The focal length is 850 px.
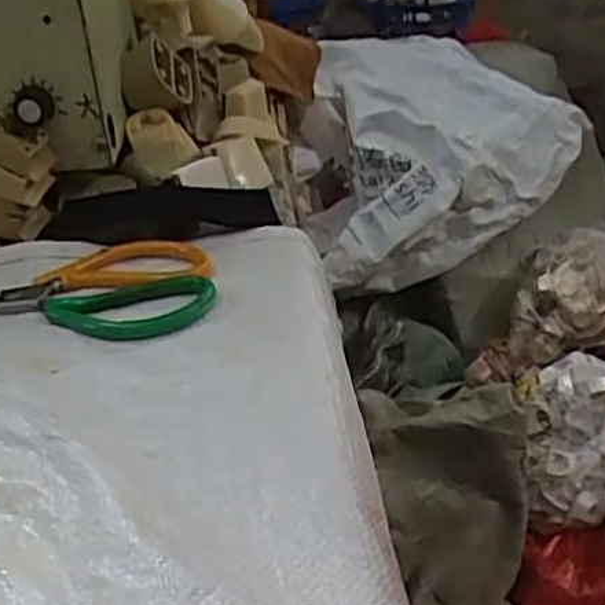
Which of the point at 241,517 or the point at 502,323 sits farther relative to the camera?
the point at 502,323

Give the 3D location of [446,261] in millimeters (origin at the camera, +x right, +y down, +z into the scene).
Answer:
(225, -64, 1348)

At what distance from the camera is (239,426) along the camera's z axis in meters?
0.410

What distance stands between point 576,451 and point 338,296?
0.413m

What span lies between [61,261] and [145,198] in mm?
76

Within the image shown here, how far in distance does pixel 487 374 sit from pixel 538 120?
0.405 meters

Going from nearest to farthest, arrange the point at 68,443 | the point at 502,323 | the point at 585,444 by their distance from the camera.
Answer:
the point at 68,443
the point at 585,444
the point at 502,323

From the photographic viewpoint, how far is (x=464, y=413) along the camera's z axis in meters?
0.985

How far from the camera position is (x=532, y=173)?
132.5 cm

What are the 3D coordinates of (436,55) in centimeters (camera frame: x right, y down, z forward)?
(22.0, -40.7, 141.6)

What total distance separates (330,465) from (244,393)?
6.9cm

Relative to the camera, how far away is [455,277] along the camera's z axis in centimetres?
135.2

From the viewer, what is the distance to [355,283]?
4.201ft

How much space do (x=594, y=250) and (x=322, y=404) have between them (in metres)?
0.973

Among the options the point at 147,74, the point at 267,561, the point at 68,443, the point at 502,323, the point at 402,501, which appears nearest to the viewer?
the point at 267,561

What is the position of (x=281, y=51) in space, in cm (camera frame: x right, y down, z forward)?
(-2.1, -24.4, 82.8)

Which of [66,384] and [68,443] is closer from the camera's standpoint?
[68,443]

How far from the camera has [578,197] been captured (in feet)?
5.010

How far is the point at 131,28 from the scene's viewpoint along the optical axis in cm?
69.5

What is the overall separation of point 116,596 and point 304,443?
0.119 m

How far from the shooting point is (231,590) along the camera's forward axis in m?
0.317

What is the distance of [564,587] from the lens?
44.88 inches

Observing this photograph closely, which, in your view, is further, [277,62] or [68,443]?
[277,62]
